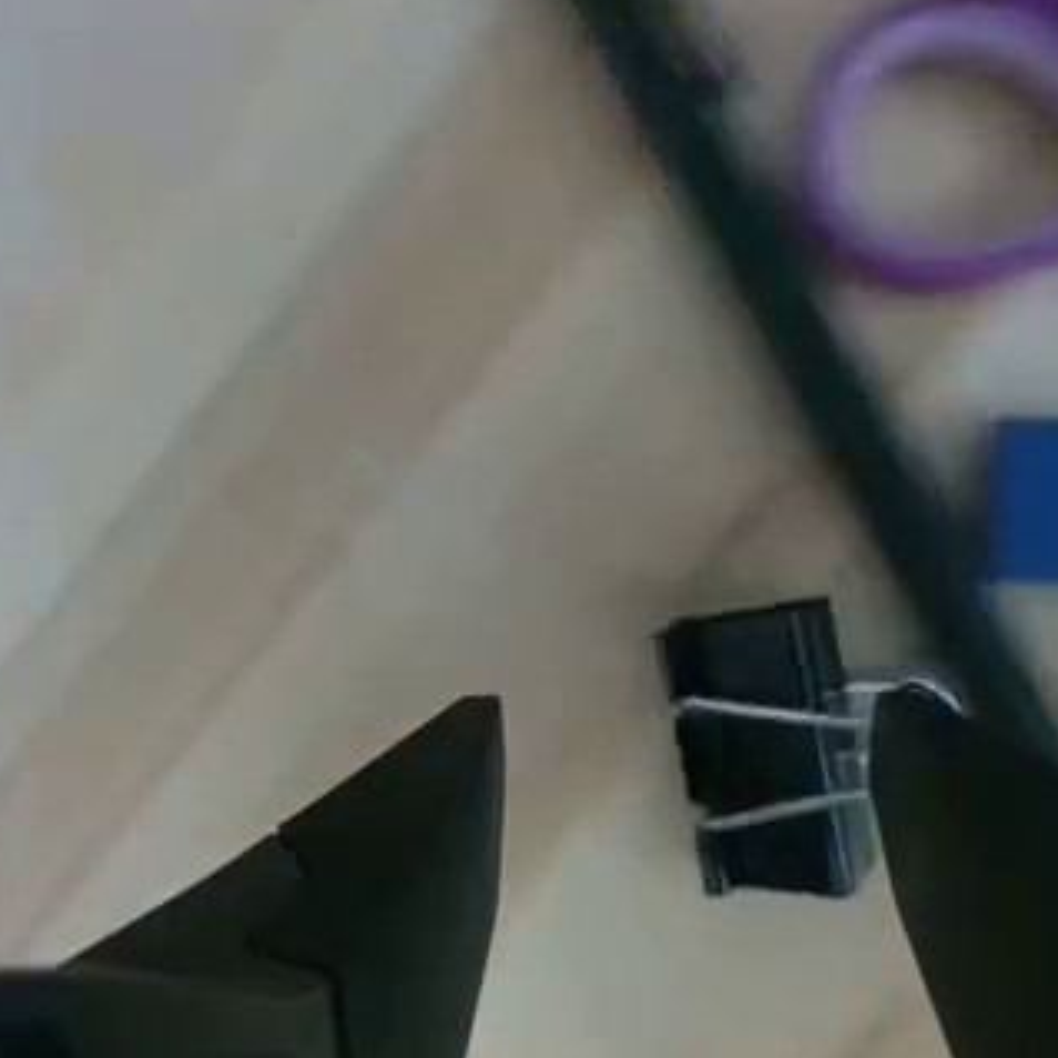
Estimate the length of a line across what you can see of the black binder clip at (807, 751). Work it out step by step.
Actual size ≈ 3.4 cm
Endpoints: (783, 604), (832, 897)
Apparent size = √((832 - 783)² + (897 - 604)²) = 297 px
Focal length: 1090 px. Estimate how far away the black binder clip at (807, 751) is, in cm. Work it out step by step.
Distance from the camera = focal length × actual size / apparent size = 1090 × 3.4 / 297 = 12.5 cm
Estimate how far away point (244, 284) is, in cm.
13.4
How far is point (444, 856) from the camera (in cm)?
7.6
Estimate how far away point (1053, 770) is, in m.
0.089
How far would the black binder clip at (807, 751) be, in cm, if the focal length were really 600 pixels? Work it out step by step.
Distance from the camera = focal length × actual size / apparent size = 600 × 3.4 / 297 = 6.9 cm
